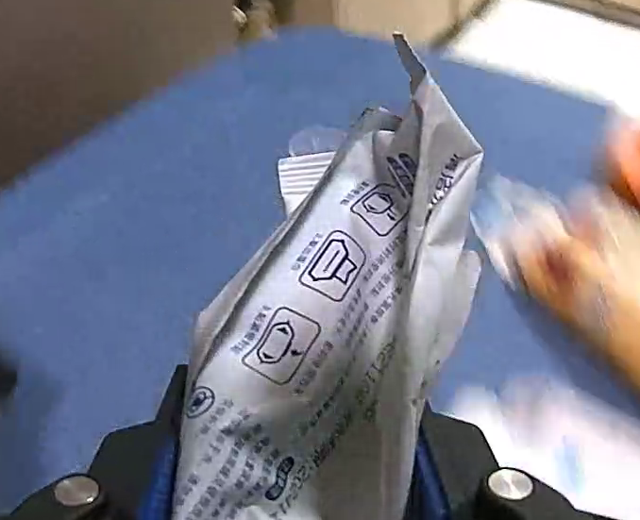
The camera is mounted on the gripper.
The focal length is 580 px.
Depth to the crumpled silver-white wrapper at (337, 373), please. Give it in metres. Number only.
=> 0.100
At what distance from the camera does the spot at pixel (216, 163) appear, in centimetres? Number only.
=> 33.2
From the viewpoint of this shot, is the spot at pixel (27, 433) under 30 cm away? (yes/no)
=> yes
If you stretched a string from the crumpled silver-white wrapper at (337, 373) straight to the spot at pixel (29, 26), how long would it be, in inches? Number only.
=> 18.3
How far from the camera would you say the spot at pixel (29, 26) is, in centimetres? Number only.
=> 42.2
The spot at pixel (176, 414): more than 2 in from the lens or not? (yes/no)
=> yes
